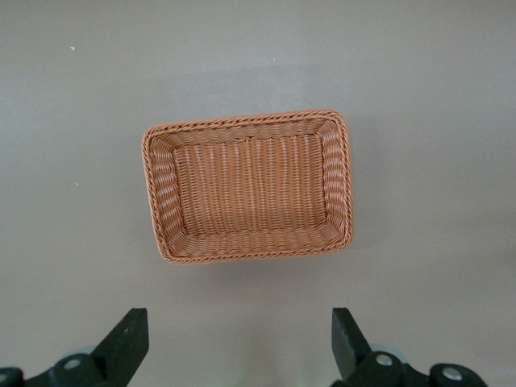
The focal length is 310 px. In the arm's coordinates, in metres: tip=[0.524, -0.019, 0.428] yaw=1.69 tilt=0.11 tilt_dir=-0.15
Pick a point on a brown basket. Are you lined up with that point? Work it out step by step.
Brown basket: at (251, 185)
Going straight down, the gripper lands at: (261, 185)
Offset right in the picture ≈ -0.018 m
Offset up in the picture ≈ 0.000 m
Picture right, in the arm's axes = (cos(yaw), sin(yaw)) = (cos(1.69), sin(1.69)) = (-0.119, 0.993)
Picture up, in the arm's axes = (-sin(yaw), cos(yaw)) = (-0.993, -0.119)
Move = offset right × picture right + offset up × picture up = -0.018 × (-0.119, 0.993) + 0.000 × (-0.993, -0.119) = (0.002, -0.018) m
Target = tip + move = (0.524, -0.019) + (0.002, -0.018) = (0.526, -0.037) m
Distance to move = √(0.002² + (-0.018)²) = 0.018 m
Lined up (within 0.02 m)? 0.018 < 0.02, so yes
